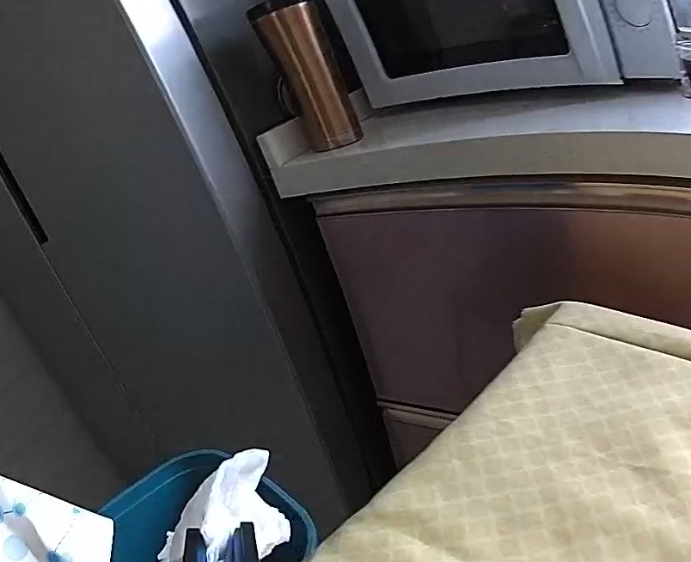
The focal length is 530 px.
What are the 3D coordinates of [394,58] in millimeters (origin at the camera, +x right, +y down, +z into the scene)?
(83, -316, 705)

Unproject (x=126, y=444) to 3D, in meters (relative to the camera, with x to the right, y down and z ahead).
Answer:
(-0.559, 0.413, 1.225)

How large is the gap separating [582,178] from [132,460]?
49.84 inches

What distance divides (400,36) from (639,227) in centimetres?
40.6

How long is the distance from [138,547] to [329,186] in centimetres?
44.0

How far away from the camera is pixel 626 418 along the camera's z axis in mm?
241

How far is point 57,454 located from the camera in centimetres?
127.5

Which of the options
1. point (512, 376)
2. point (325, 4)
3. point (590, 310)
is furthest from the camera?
point (325, 4)

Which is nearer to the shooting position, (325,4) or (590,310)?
(590,310)

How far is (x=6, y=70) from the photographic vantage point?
0.65m

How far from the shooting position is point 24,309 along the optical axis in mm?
1119

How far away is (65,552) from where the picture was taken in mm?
166

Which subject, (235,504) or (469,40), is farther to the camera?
(469,40)

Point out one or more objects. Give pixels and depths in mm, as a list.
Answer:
- grey fridge [39,164]: 742 mm
- bin [159,499]: 390 mm
- crumpled white tissue [232,499]: 122 mm

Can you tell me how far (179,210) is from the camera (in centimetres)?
63.9

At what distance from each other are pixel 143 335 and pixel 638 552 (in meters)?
0.83

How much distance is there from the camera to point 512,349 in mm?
598

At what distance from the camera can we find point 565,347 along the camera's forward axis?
0.999 ft
